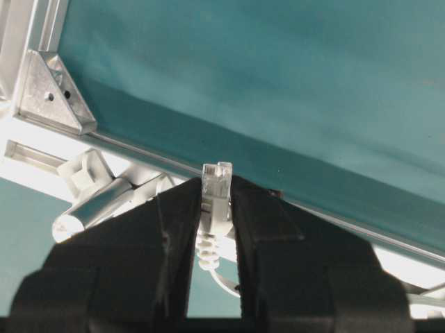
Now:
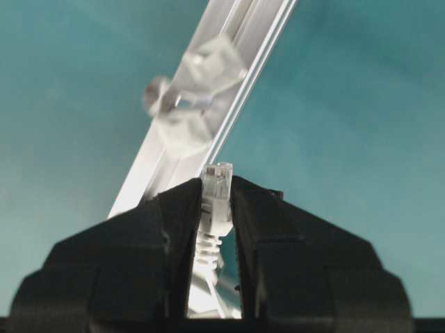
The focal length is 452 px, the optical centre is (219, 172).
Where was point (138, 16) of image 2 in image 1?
out of view
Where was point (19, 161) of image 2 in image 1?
out of view
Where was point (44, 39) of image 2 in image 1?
out of view
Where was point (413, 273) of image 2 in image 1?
[281, 86]
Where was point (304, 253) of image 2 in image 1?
on the gripper
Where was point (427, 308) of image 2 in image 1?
[301, 118]
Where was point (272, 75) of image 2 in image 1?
out of view
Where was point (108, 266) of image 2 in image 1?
on the gripper
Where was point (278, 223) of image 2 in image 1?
on the gripper
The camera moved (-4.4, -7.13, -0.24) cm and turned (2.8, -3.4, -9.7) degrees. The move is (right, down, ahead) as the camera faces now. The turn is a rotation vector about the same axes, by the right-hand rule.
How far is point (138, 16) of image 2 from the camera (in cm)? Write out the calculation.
Match in image 1: out of view, so can't triangulate
Depth ≈ 22.7 cm
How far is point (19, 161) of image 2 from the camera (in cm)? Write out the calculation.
Match in image 1: out of view, so can't triangulate
Depth ≈ 25.2 cm
